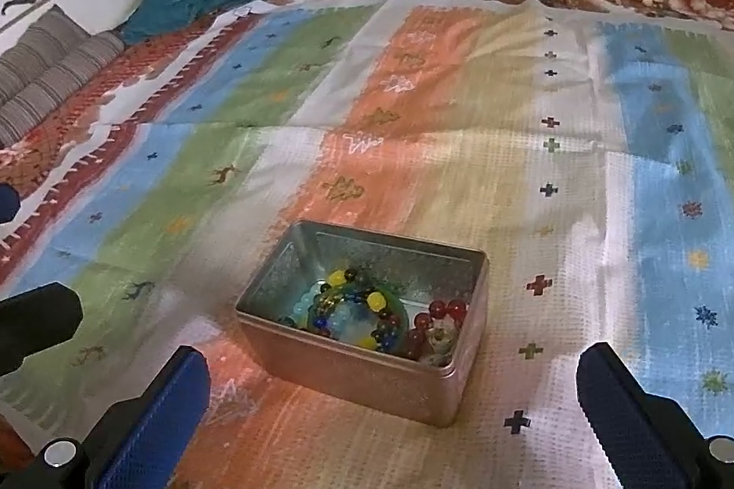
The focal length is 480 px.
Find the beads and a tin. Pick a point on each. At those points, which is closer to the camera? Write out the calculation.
Beads: pixel (360, 312), depth: about 34.0 cm
Tin: pixel (372, 374), depth: about 25.8 cm
Compare the depths: 25.8 < 34.0
Answer: tin
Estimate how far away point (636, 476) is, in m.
0.077
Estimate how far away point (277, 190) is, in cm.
45.2
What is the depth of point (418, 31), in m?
0.681
